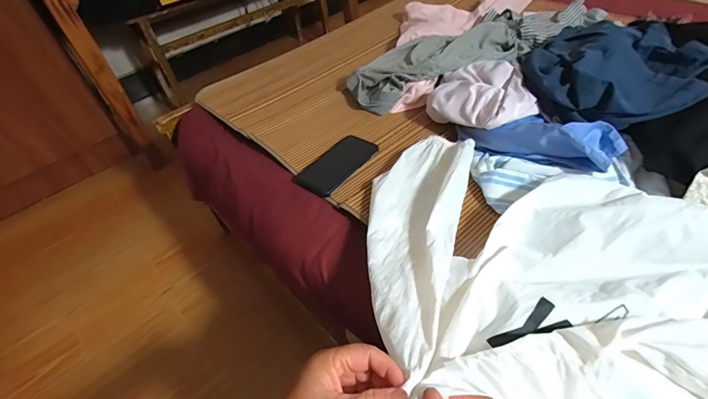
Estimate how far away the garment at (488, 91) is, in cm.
68.0
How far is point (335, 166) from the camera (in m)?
0.655
